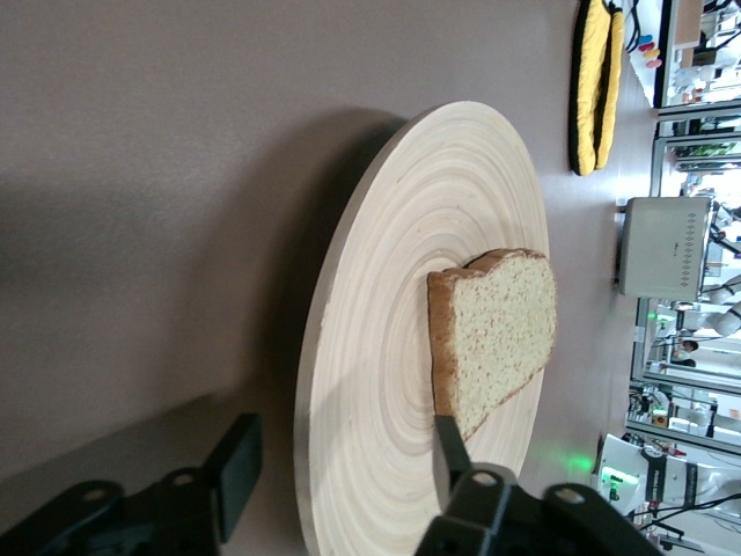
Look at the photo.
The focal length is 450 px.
the bread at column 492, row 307 ahead of fingertips along the approach axis: 15.5 centimetres
Up or down in image to aim the jaws at the bread: up
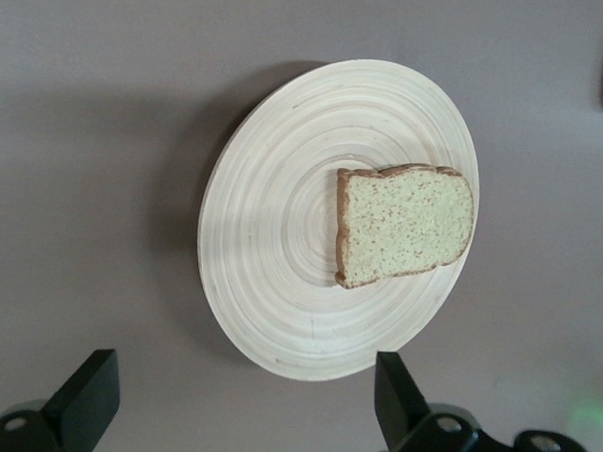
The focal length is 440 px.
the plate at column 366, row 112 ahead of fingertips along the approach axis: 24.7 centimetres
Up or down in image to aim the jaws at the bread at column 404, row 215: up
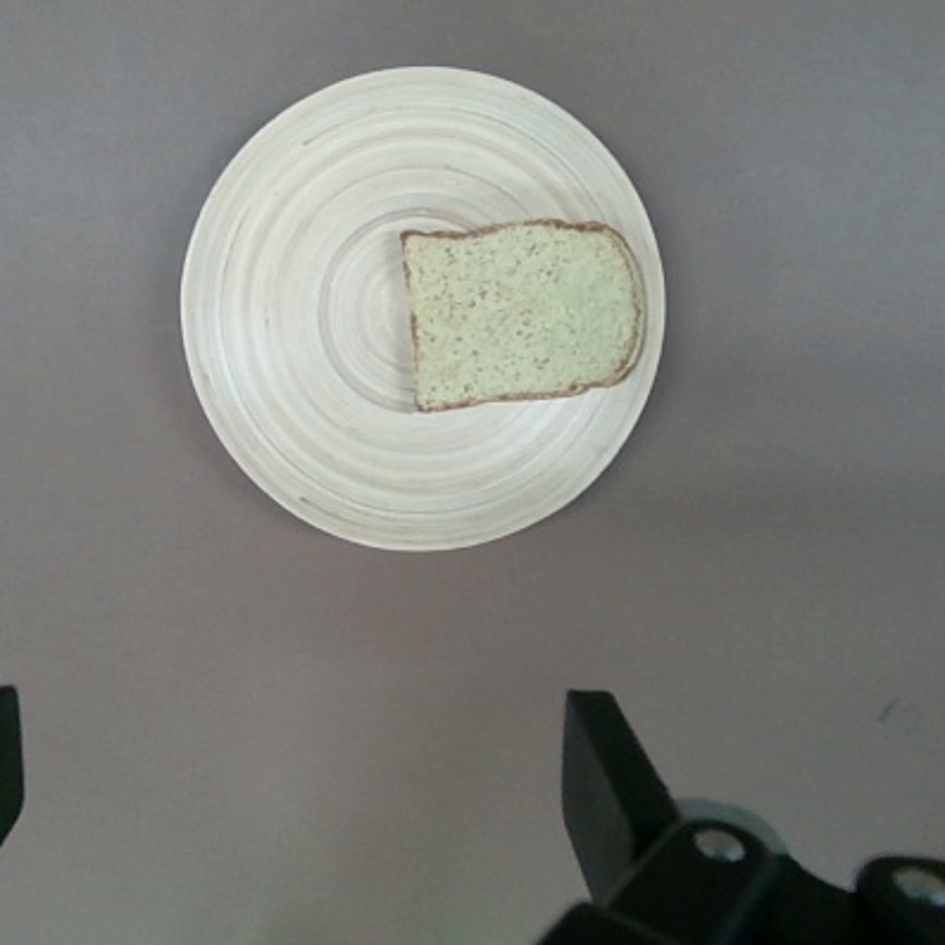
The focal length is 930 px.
the bread at column 524, row 308 ahead of fingertips along the approach axis: 42.2 centimetres
Up or down in image to aim the jaws at the bread at column 524, row 308: up
